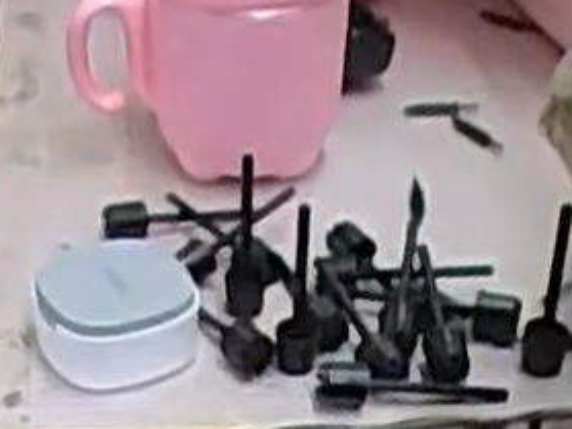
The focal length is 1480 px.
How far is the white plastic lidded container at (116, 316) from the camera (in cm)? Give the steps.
Endpoints: (33, 317), (197, 317)
Physical size ≈ 5.8 cm
Size in pixels = 197 - 33 = 164 px
Distance from the camera = focal length * physical size / size in pixels = 1480 * 5.8 / 164 = 52.3 cm
